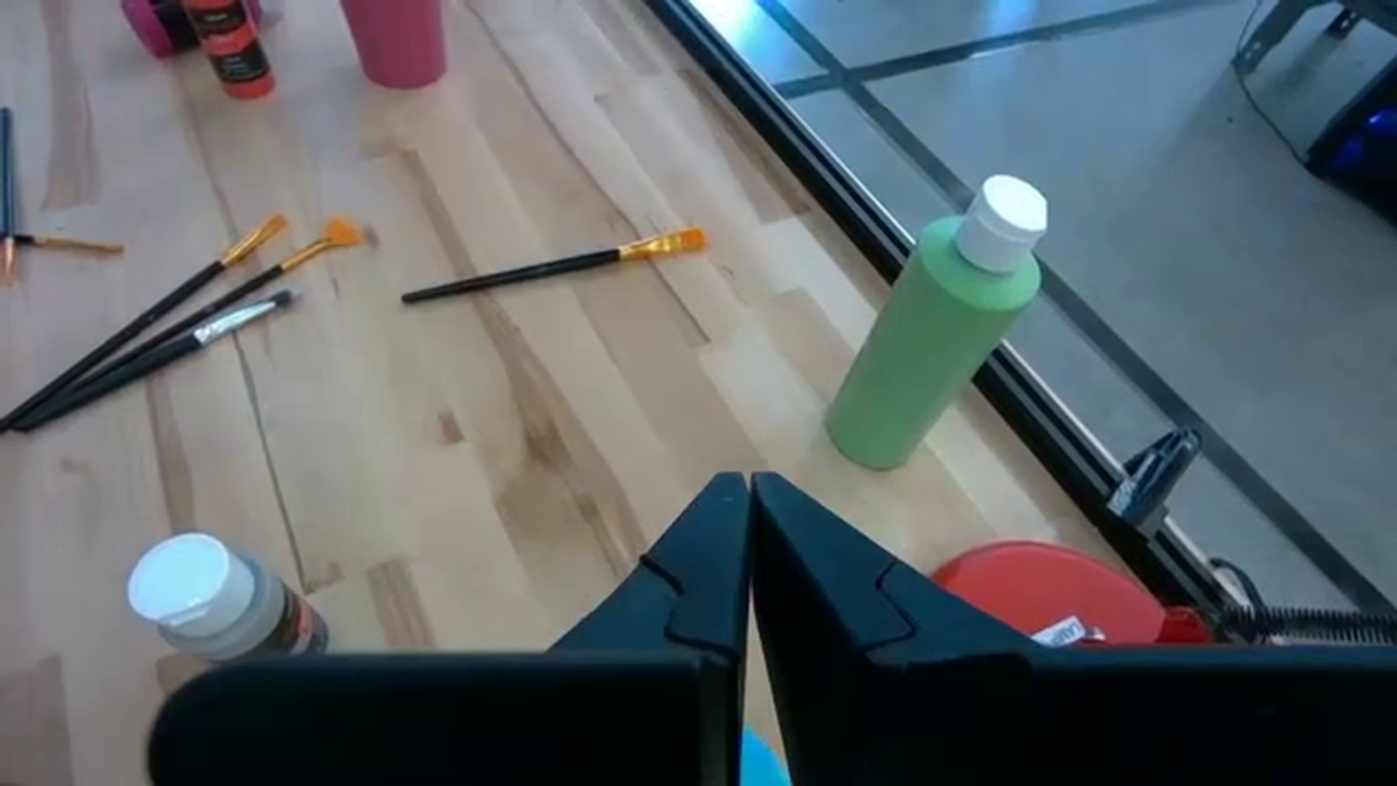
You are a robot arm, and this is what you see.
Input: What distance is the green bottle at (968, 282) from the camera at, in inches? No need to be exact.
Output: ~10 in
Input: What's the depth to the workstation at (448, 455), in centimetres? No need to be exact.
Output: ~35 cm
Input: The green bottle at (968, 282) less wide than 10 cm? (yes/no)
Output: yes
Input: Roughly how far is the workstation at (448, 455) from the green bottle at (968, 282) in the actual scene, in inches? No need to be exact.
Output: ~10 in
